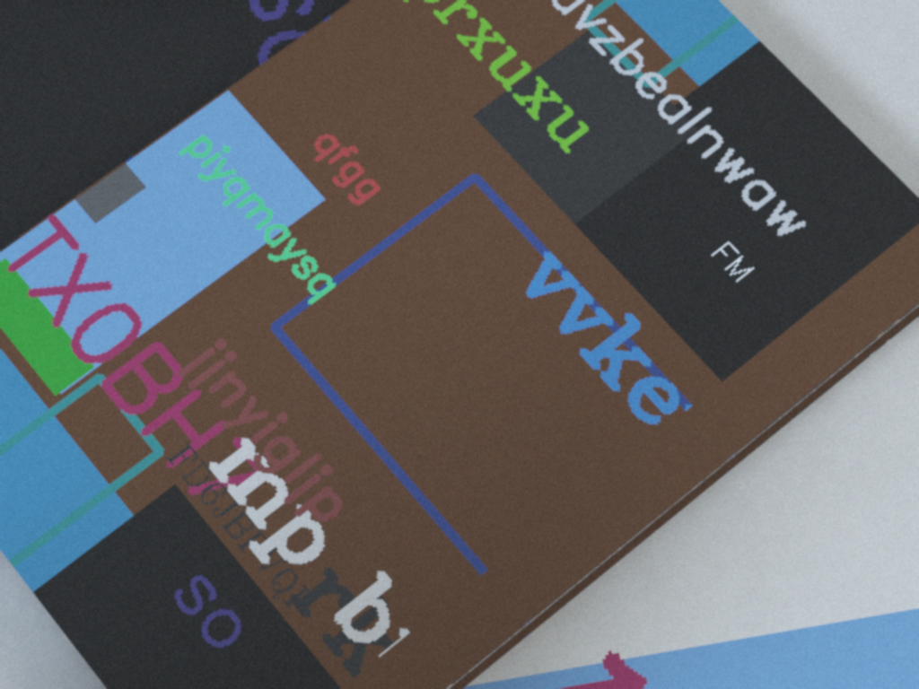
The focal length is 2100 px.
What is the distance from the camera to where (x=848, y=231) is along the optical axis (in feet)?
1.40

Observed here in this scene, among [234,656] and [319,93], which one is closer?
[234,656]

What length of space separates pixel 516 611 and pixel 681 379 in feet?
0.19

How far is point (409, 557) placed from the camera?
40.3 centimetres

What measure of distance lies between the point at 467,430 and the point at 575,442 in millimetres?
21

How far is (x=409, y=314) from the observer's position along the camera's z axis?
0.42 meters

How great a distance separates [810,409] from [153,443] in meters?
0.13

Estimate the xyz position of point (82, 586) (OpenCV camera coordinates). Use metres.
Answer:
(-0.072, 0.046, 0.402)

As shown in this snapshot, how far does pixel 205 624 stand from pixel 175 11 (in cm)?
14.3

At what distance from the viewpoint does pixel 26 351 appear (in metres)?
0.42

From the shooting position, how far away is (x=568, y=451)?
411 mm

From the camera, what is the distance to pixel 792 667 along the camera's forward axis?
40.5cm

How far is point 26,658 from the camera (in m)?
0.41

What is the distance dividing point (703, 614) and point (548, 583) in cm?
3.3

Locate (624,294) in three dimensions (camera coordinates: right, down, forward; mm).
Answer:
(33, -10, 423)

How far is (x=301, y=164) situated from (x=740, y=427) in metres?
0.11

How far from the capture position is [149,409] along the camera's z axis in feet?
1.36

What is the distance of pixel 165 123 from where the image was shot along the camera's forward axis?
17.80 inches

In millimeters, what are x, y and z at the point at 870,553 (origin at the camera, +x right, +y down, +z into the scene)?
(81, 41, 414)
